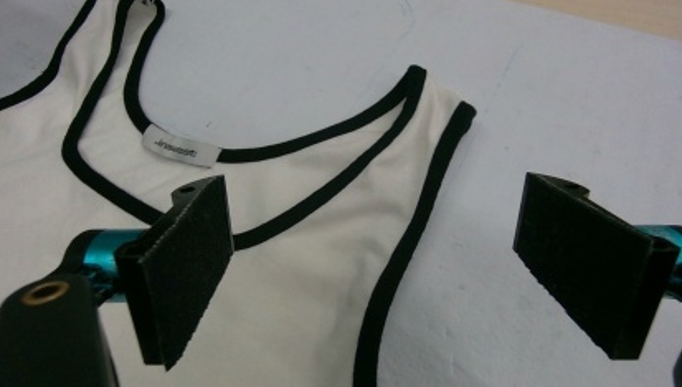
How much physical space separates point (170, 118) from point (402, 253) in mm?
171

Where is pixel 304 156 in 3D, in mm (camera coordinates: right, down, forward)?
(-21, -21, 206)

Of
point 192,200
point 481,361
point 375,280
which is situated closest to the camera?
point 192,200

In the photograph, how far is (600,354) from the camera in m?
0.145

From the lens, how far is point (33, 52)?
281mm

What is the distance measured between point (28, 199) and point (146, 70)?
11.4 centimetres

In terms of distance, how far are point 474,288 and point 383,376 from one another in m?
0.056

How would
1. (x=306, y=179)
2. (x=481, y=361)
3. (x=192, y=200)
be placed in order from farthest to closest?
(x=306, y=179) → (x=481, y=361) → (x=192, y=200)

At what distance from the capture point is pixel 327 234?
0.181 metres

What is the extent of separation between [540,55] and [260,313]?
22.8 centimetres

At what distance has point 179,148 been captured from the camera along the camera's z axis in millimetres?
215

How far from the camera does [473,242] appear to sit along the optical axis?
0.566 ft

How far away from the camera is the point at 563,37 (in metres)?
0.236

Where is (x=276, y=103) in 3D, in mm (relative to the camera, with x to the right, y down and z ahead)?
(-41, -57, 229)

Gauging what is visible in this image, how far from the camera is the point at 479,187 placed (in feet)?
0.612

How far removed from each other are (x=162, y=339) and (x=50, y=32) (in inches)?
13.58

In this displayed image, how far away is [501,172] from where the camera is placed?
0.190 metres

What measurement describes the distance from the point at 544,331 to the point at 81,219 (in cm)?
24.1

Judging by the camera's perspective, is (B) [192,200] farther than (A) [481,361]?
No

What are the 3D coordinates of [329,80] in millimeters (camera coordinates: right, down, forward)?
(-8, -74, 235)

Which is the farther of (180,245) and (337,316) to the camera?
(337,316)

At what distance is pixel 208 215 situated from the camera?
93mm

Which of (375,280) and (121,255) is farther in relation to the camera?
(375,280)
